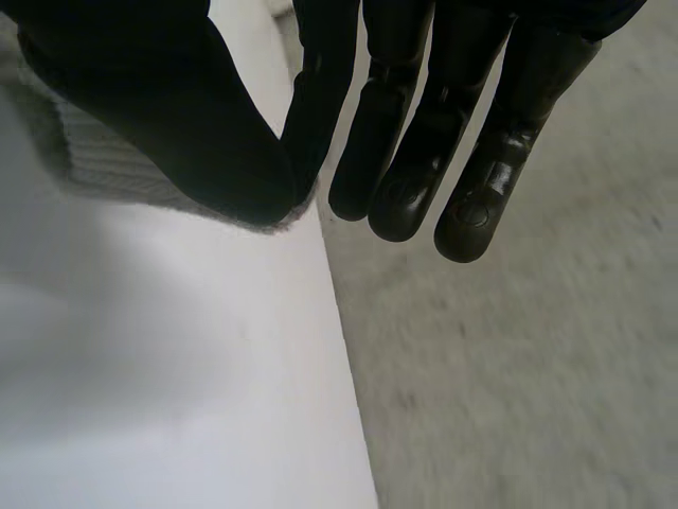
Q1. Where along the depth axis is the spot at pixel <586, 224>, counting from the camera?
A1. About 52.9 centimetres.

Q2. Where along the depth axis is the spot at pixel <428, 454>, counting from the camera?
A2. About 53.3 centimetres.

Q3. Where along the depth axis is the spot at pixel <528, 331>, counting from the camera?
A3. About 52.4 centimetres.

Q4. Where along the depth axis is the spot at pixel <352, 310>, counting from the camera?
A4. About 62.8 centimetres.

Q5. Where along the depth axis is the spot at pixel <338, 292>, counting from the camera?
A5. About 64.3 centimetres.

